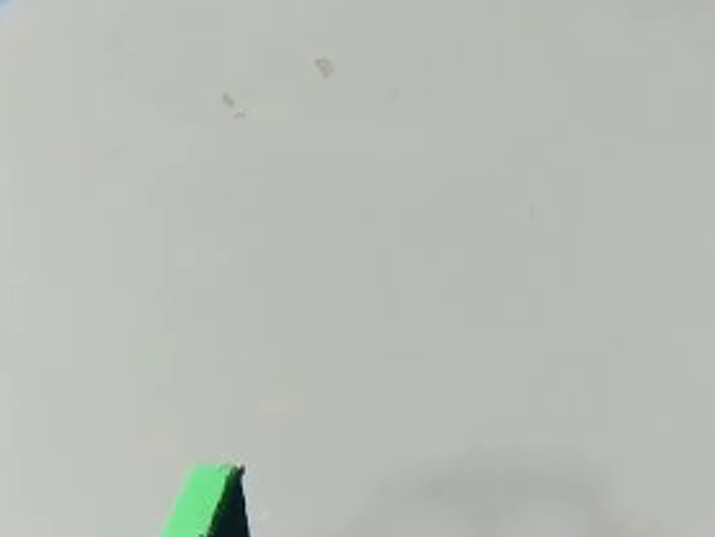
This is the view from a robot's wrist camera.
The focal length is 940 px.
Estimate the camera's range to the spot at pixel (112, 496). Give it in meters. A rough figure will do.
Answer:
0.50 meters
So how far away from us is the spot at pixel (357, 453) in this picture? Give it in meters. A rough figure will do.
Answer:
0.46 meters
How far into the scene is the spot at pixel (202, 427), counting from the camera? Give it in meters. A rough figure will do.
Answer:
0.49 meters
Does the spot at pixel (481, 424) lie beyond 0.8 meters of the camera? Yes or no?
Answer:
no
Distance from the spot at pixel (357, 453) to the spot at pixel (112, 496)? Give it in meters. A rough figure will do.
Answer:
0.15 meters
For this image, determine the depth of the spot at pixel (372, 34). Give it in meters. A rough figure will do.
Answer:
0.49 meters
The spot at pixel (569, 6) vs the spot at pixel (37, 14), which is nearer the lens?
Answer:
the spot at pixel (569, 6)
